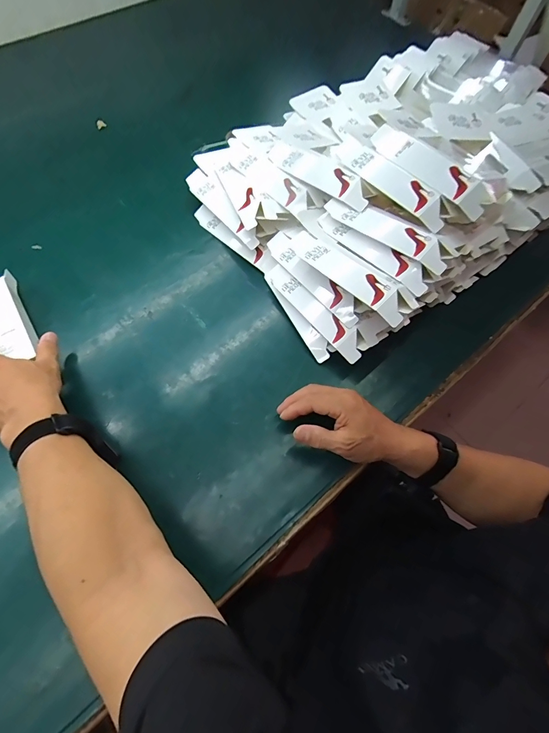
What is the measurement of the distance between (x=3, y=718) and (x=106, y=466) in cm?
25.0

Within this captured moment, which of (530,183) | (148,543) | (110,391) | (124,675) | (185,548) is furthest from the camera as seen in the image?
(530,183)

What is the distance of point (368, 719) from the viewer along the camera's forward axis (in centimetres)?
18.8

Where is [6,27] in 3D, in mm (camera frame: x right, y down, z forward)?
(-628, -792, 799)

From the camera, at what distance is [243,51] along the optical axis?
1.08 metres

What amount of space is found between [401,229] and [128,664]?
509 mm

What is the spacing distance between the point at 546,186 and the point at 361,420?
0.50m

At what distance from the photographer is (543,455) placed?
173.5 centimetres

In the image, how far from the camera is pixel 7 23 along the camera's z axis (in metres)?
0.80

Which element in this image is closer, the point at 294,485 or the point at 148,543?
the point at 148,543

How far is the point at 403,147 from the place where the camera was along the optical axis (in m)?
0.47

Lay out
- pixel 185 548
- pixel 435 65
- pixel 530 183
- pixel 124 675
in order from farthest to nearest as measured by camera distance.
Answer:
1. pixel 435 65
2. pixel 530 183
3. pixel 185 548
4. pixel 124 675

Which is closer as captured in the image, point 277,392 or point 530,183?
point 277,392

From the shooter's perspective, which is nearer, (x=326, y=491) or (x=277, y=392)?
(x=326, y=491)

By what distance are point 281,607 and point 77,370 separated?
45.2cm

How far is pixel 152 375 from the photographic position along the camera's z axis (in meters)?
0.47

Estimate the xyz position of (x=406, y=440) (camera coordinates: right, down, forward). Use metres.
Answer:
(0.152, 0.085, 0.395)

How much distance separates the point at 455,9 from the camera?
0.98 m

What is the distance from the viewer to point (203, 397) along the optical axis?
0.46m

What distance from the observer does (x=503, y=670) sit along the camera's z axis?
0.17m

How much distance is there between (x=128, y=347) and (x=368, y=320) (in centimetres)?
34.4

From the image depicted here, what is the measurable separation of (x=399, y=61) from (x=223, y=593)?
934mm

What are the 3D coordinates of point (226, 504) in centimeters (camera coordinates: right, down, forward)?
(-5.8, 16.7, 41.3)
